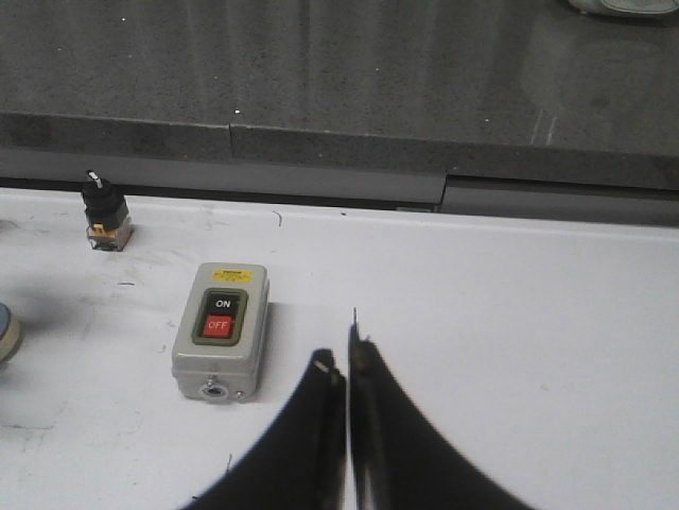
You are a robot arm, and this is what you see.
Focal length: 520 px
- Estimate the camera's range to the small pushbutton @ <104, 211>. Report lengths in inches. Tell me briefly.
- The z-distance from the camera to the small pushbutton @ <104, 211> is 18.7 inches.
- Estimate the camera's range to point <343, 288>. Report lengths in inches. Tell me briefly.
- The z-distance from the camera to point <343, 288> is 19.0 inches.
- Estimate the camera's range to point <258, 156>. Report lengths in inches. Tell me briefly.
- The z-distance from the camera to point <258, 156> is 20.7 inches.
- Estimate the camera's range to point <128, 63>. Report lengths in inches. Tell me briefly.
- The z-distance from the camera to point <128, 63> is 23.7 inches.
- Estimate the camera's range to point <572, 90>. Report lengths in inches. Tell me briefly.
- The z-distance from the camera to point <572, 90> is 24.0 inches.
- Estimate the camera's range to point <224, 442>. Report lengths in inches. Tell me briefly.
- The z-distance from the camera to point <224, 442> is 14.3 inches.
